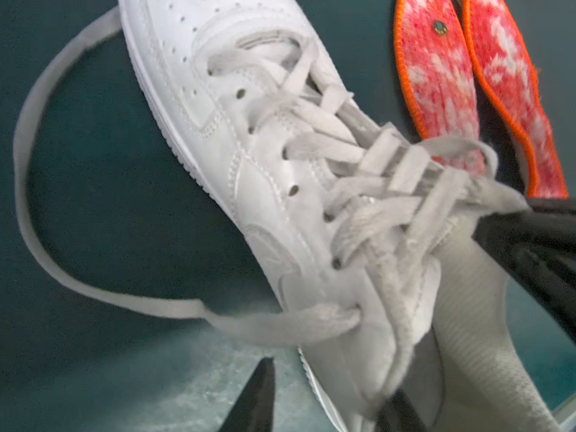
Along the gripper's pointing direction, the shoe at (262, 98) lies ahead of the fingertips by 6 cm.
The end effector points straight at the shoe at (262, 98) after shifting 2 cm to the left and 7 cm up.
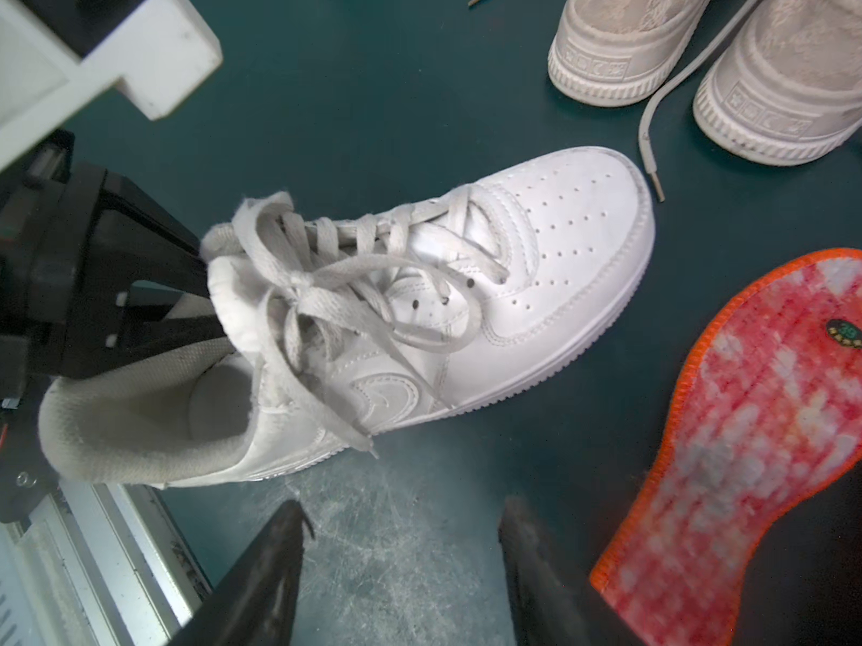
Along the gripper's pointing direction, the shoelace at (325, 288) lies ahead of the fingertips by 5 cm.
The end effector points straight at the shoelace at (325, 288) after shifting 3 cm to the left and 4 cm up.
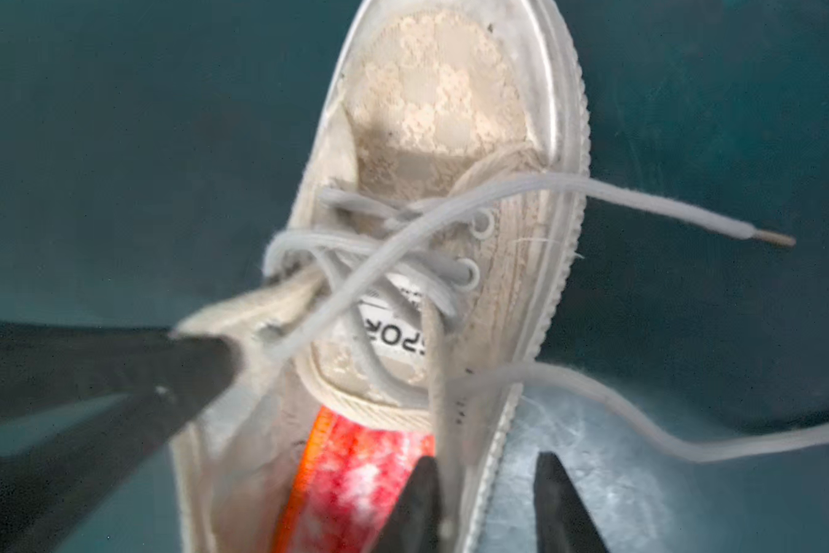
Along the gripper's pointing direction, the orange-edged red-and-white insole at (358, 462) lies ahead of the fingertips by 4 cm.
